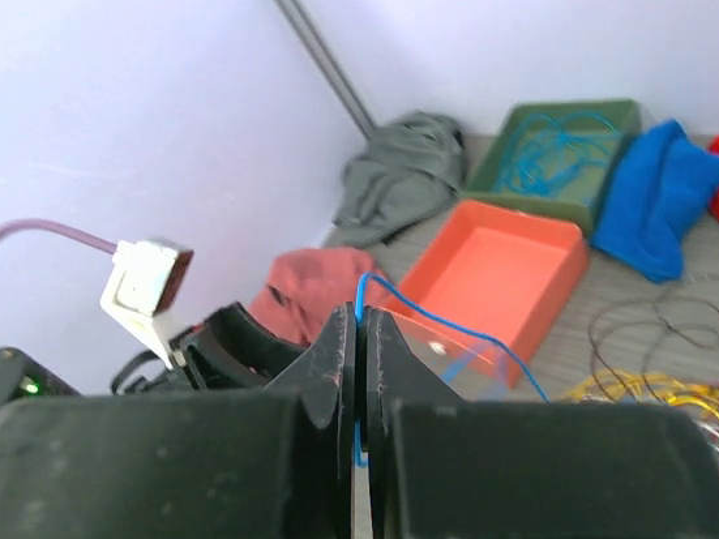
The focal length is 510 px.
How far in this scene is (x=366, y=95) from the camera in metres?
0.960

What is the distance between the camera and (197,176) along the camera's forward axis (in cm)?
80.0

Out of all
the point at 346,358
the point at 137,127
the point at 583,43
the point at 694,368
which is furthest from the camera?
the point at 137,127

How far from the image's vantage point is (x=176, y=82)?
750 mm

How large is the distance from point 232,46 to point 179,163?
8.06 inches

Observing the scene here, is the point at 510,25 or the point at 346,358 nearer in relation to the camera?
the point at 346,358

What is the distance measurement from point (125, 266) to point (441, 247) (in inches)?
18.59

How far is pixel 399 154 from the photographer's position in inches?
33.36

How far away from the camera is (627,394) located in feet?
1.626

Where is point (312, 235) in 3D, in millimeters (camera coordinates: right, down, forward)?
(-89, -65, 975)

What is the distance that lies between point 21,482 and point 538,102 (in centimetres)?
81.3

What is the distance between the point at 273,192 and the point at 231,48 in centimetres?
23.9

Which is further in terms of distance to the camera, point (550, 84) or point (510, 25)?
point (550, 84)

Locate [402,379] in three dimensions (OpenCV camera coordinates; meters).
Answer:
(0.008, 0.019, 0.090)

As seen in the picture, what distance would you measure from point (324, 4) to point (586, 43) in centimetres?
41.7

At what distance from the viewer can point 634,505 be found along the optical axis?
30mm

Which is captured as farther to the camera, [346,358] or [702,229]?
[702,229]

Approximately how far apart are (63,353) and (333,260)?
0.397 metres

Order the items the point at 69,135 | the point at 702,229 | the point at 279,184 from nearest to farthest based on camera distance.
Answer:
the point at 702,229
the point at 69,135
the point at 279,184

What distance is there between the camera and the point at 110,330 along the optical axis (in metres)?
0.752

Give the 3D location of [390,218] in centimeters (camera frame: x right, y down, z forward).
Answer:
(5.1, -8.2, 82.5)

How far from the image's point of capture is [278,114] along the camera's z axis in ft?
2.877

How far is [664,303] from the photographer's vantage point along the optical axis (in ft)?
1.755
